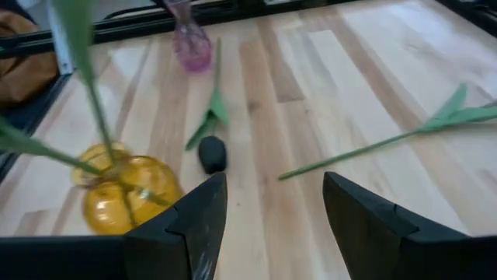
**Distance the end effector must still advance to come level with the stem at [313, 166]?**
The approach depth from the fingertips to the stem at [313, 166] is about 15.4 cm.

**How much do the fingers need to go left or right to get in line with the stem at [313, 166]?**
The lateral move that lines the hand up with the stem at [313, 166] is 5.6 cm right.

